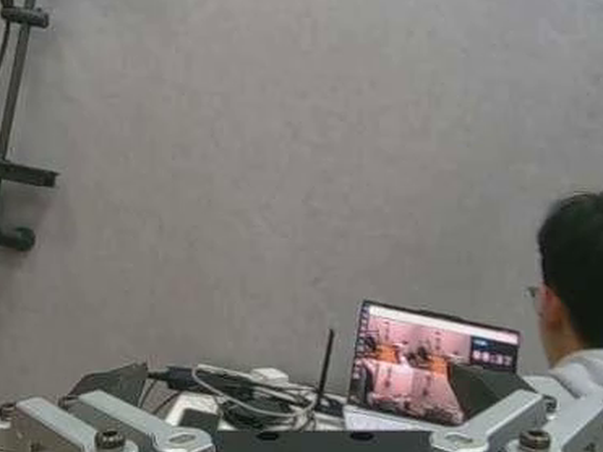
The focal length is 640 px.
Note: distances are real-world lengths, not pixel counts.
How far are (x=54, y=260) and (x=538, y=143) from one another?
4.026ft

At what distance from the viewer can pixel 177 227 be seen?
5.115 ft

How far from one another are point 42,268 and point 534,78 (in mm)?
1295

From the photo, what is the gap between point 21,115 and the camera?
1.545 metres

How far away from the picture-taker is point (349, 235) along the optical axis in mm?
1562

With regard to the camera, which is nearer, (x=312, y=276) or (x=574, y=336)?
(x=574, y=336)

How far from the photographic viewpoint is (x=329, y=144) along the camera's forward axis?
5.093ft

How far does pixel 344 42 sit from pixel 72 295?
0.921 meters

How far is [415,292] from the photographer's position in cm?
157.0

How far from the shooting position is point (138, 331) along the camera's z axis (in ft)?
5.149

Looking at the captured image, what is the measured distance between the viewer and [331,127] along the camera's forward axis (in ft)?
5.087

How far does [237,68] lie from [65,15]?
449 millimetres

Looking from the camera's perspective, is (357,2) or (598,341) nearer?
(598,341)

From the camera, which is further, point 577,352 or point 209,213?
point 209,213

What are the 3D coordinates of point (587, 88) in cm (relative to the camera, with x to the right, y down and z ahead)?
(68.6, -33.1, 154.9)

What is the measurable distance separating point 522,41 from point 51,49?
3.779 feet

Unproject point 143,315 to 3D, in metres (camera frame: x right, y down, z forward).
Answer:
(-0.396, 0.223, 1.568)

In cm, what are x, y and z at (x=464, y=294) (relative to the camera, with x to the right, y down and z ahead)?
(39.8, 16.7, 157.1)

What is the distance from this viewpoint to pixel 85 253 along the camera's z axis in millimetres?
1560

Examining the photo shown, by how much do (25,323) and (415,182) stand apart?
1.040m

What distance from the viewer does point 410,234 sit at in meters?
1.563
